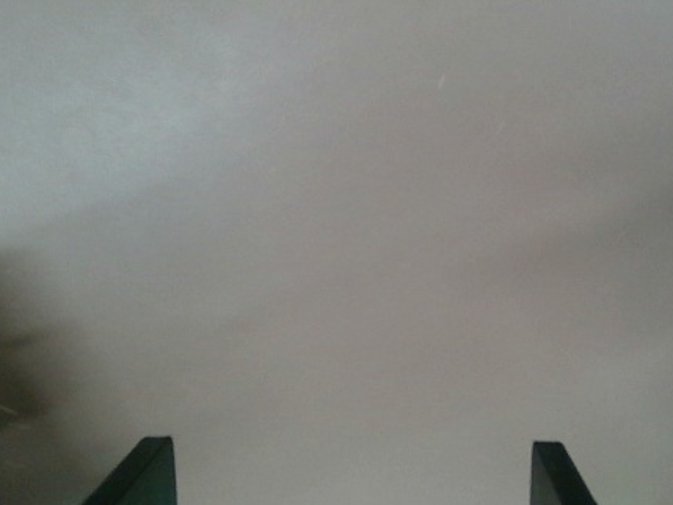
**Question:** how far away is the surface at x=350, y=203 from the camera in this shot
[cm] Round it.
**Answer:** The surface at x=350, y=203 sits about 57 cm away.

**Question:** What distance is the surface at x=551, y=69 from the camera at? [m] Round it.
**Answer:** Estimated at 0.51 m.

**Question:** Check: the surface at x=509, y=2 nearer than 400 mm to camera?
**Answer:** no

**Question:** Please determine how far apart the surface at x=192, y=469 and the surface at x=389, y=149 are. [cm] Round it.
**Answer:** It's about 40 cm.

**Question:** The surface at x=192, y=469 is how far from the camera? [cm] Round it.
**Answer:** About 67 cm from the camera.

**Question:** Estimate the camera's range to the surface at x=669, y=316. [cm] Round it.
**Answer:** It's roughly 56 cm from the lens.

